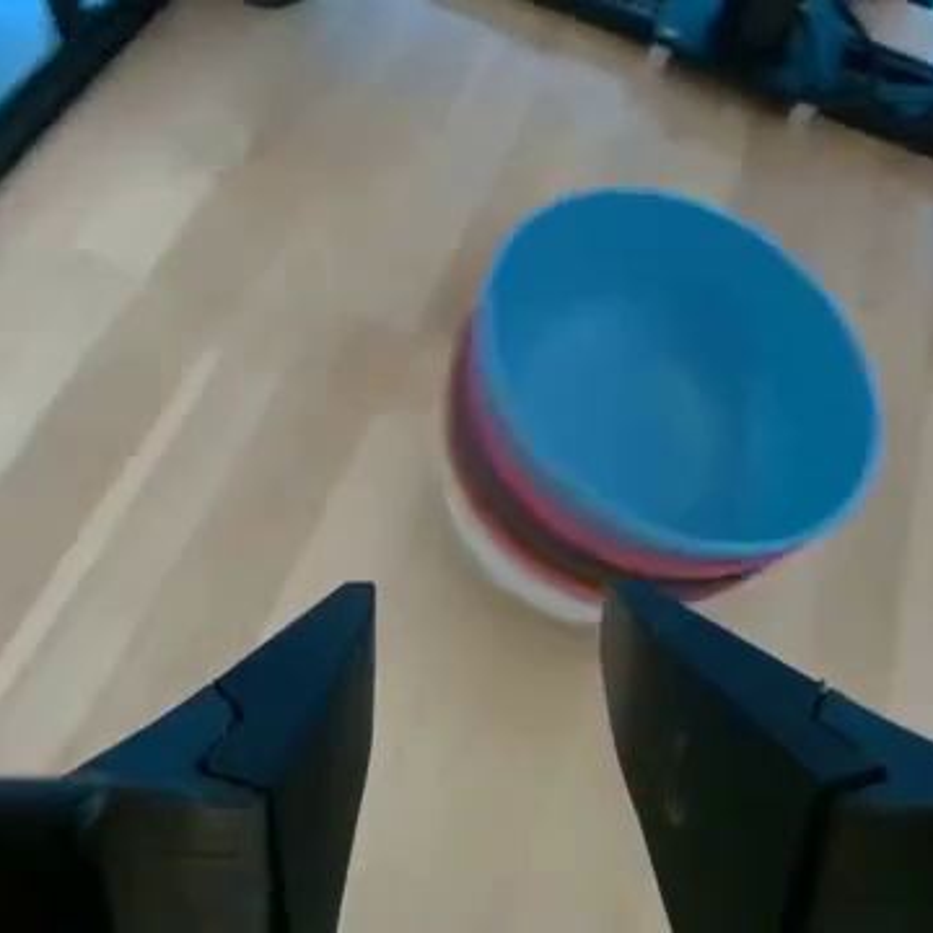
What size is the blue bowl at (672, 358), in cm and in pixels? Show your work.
Physical span ≈ 15.4 cm
Opposite edges: (486, 285), (869, 476)
Span in the image = √((869 - 486)² + (476 - 285)²) = 428 px
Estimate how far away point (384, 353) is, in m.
0.45
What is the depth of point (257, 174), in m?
0.49
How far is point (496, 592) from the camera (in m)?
0.40
